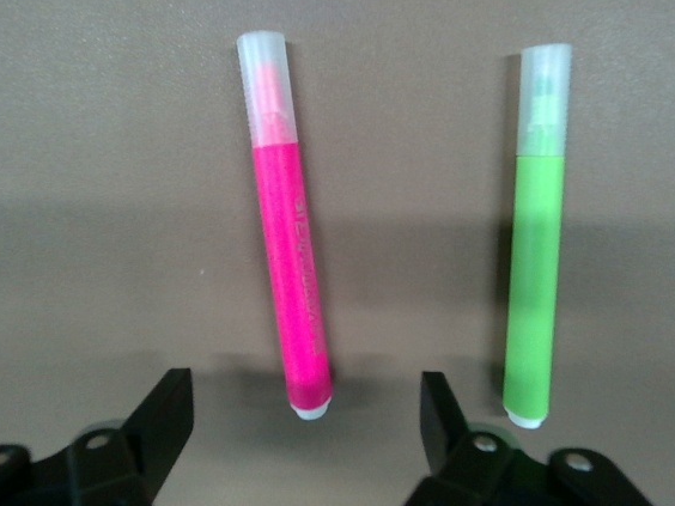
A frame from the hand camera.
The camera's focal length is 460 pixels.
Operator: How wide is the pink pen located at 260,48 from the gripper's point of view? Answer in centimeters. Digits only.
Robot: 1.5
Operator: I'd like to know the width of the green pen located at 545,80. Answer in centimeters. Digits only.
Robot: 1.5
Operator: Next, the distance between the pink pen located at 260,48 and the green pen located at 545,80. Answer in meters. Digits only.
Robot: 0.091
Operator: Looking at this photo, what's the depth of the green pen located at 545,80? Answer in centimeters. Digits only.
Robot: 14.8
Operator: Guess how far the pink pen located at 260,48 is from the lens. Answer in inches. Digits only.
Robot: 5.7
